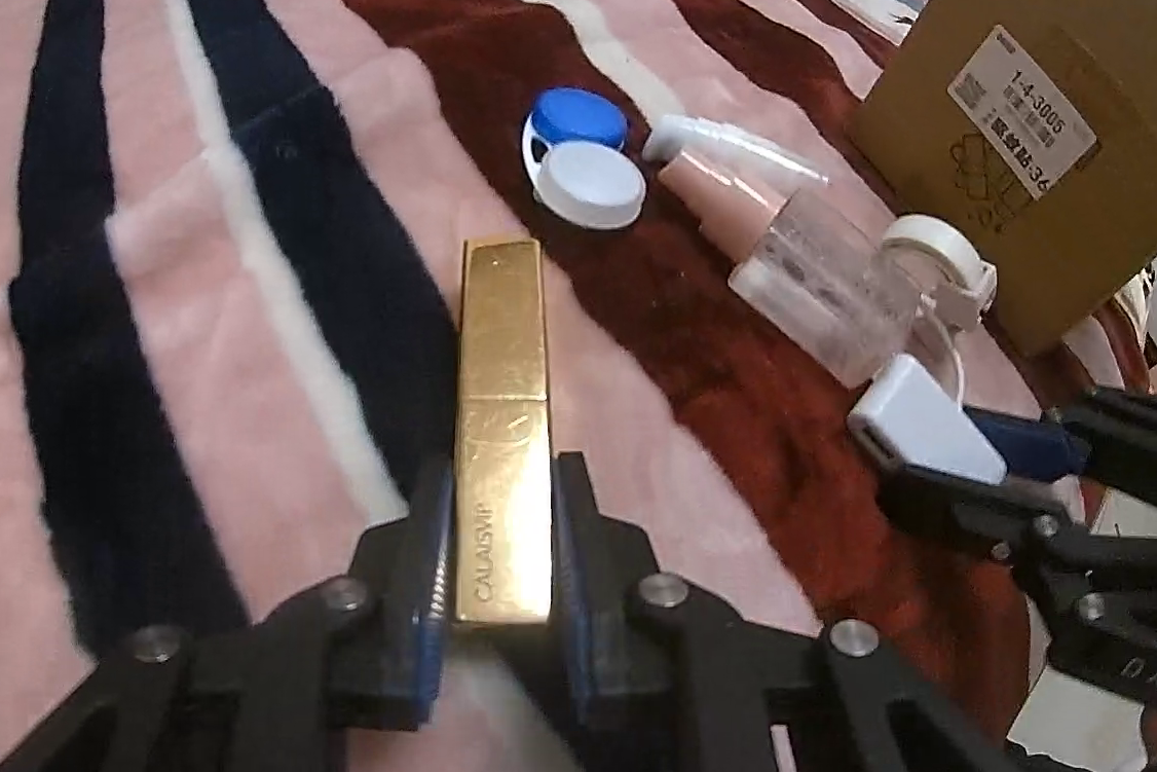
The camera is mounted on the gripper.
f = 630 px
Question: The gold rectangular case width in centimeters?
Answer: Approximately 1.8 cm.

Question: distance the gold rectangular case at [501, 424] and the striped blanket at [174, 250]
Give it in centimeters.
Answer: Approximately 9.4 cm.

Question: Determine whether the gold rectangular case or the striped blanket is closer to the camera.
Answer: The gold rectangular case.

